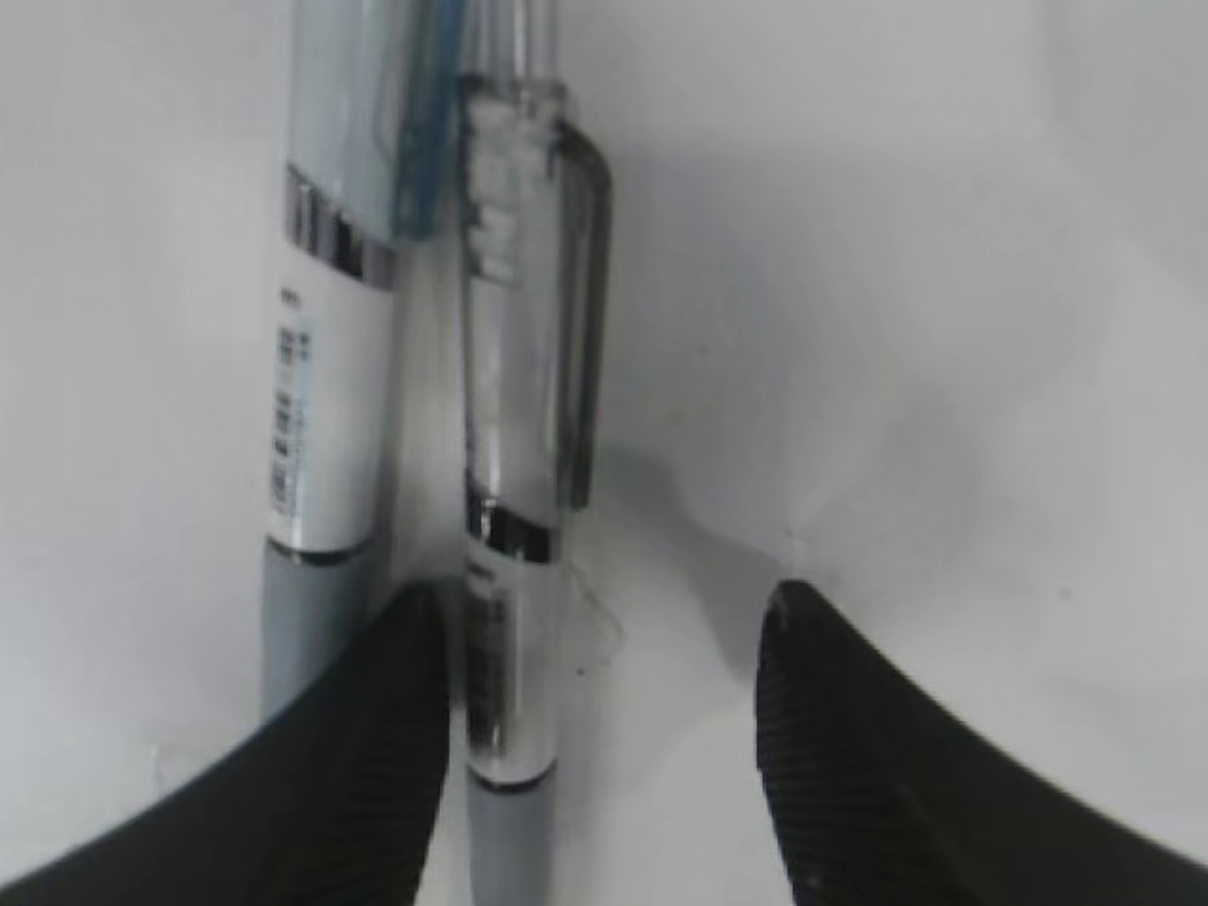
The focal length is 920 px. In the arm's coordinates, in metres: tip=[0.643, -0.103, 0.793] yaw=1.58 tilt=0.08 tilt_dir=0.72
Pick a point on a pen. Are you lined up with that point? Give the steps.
Pen: at (535, 178)
Spot straight below the gripper: (598, 610)
Offset right in the picture ~ -0.006 m
Offset up in the picture ~ 0.057 m
Picture right, in the arm's axes = (cos(yaw), sin(yaw)) = (cos(1.58), sin(1.58)) = (-0.009, 1.000)
Picture up, in the arm's axes = (-sin(yaw), cos(yaw)) = (-1.000, -0.009)
Move = offset right * picture right + offset up * picture up = -0.006 * (-0.009, 1.000) + 0.057 * (-1.000, -0.009) = (-0.057, -0.007) m
Goal = tip + move = (0.643, -0.103) + (-0.057, -0.007) = (0.586, -0.110) m
Distance to move = sqrt((-0.057)**2 + (-0.007)**2) = 0.057 m
Lined up (within 0.02 m)? 0.057 >= 0.02, so no
